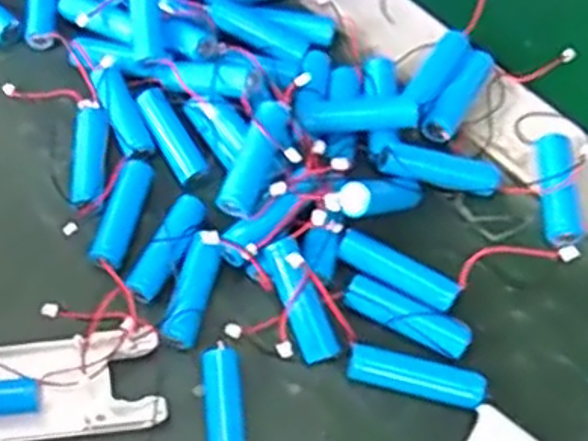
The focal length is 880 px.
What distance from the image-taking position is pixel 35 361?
1.137 ft

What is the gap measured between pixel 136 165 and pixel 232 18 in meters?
0.09

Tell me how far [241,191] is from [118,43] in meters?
0.11

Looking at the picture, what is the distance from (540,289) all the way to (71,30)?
241 millimetres

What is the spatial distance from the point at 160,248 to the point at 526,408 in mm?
158

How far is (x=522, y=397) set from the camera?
1.227 ft

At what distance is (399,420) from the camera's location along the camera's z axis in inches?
14.12

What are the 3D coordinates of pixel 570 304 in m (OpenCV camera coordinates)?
(0.110, 0.034, 0.394)

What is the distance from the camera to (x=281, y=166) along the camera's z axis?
1.222ft

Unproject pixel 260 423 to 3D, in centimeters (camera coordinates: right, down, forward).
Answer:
(-1.5, 8.0, 35.2)

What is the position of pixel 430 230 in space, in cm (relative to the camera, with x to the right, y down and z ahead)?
(5.6, 0.4, 40.6)

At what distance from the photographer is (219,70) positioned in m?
0.39

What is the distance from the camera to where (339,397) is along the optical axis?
361 millimetres

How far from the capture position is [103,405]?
33.9 centimetres

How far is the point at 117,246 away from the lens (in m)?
0.37

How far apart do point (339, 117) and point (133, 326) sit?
130 mm

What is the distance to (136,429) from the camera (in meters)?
0.34
